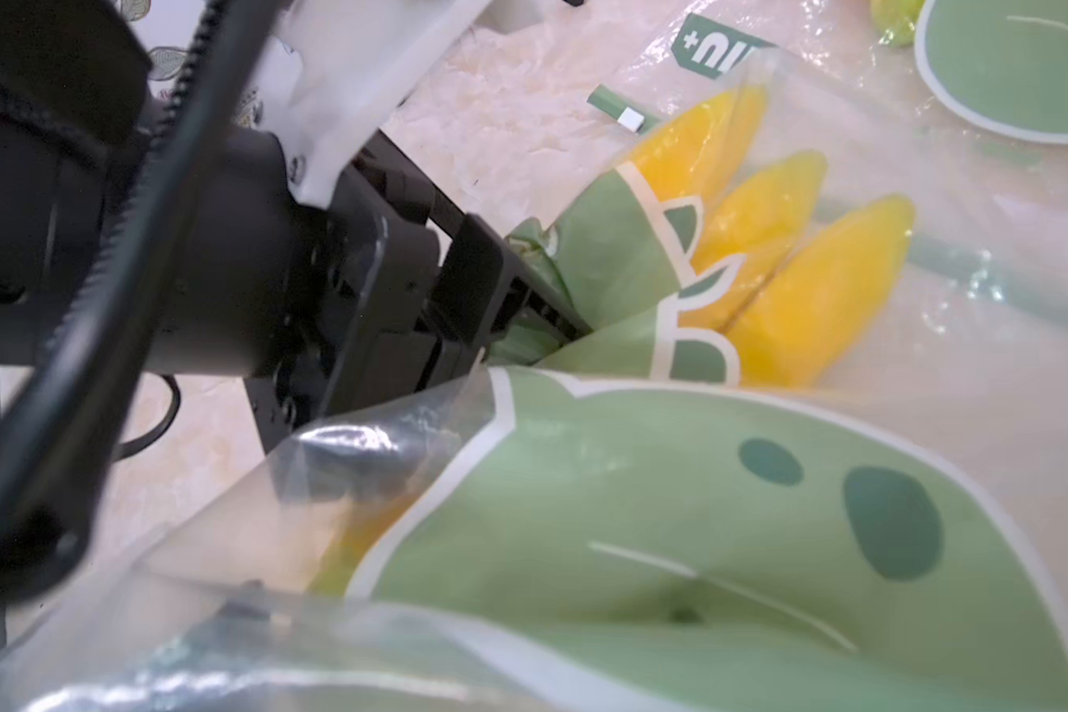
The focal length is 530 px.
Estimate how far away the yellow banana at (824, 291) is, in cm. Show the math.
True size ~ 3.0 cm
Edges: (791, 258), (864, 331)
Size in pixels = sqrt((864 - 791)**2 + (331 - 258)**2) = 103 px
Distance from the camera = focal length * true size / size in pixels = 530 * 3.0 / 103 = 15.4 cm
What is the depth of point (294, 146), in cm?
11.0
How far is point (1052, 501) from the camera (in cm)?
15.8
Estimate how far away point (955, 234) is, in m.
0.212
